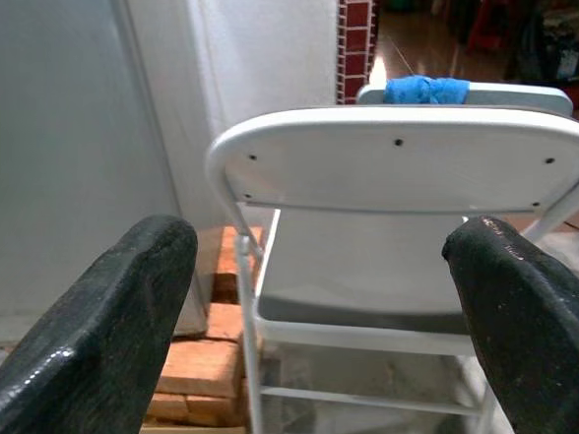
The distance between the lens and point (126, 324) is 65 millimeters.
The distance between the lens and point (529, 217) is 444 millimeters.
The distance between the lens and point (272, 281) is 639 millimeters.
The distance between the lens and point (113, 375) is 63 millimeters.
